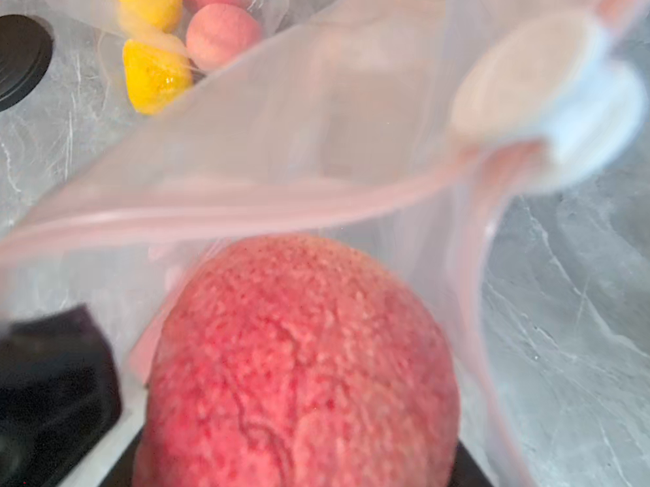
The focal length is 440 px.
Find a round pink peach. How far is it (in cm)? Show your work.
Pixel: (225, 30)
Endpoints: (189, 54), (247, 12)
Size in the image = √((247 − 189)² + (54 − 12)²) = 72 px
Real size ≈ 5.9 cm
Depth = focal length × real size ÷ size in the image = 440 × 5.9 ÷ 72 = 36.1 cm
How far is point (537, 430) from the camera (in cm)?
25.9
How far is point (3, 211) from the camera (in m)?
0.397
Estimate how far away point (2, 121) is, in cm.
44.2
